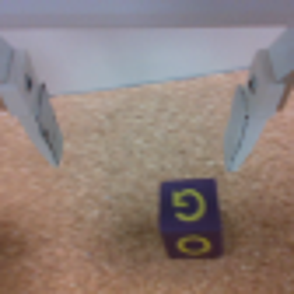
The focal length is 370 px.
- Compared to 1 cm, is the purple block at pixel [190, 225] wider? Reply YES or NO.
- YES
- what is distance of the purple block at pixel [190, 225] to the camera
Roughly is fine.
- 8 in
